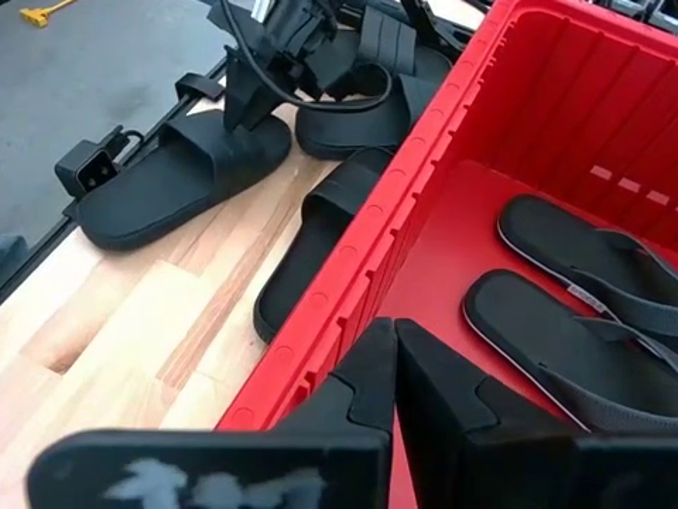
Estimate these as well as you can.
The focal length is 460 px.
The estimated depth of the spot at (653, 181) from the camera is 47.0 cm.
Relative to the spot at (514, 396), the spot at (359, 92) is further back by 53.5 cm.
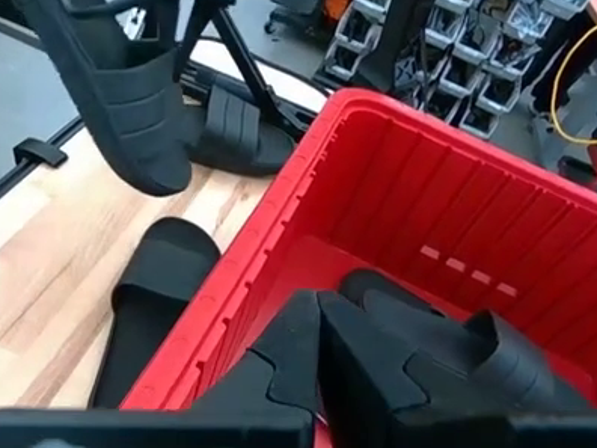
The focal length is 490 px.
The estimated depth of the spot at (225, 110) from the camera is 64.2 cm.
